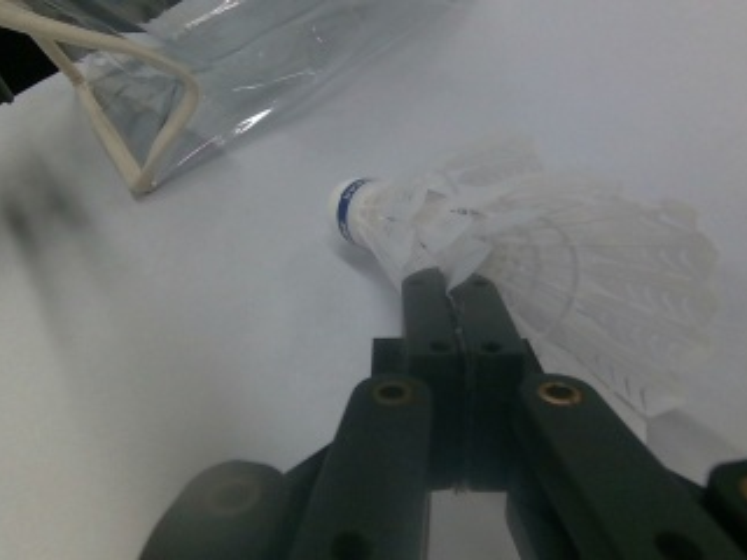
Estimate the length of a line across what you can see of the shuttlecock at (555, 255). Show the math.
Real span ~ 9.6 cm
Opposite edges: (422, 173), (704, 347)
Apparent span = sqrt((704 - 422)**2 + (347 - 173)**2) = 331 px
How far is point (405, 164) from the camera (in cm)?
22.2
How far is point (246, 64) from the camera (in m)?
0.334
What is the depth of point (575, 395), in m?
0.072
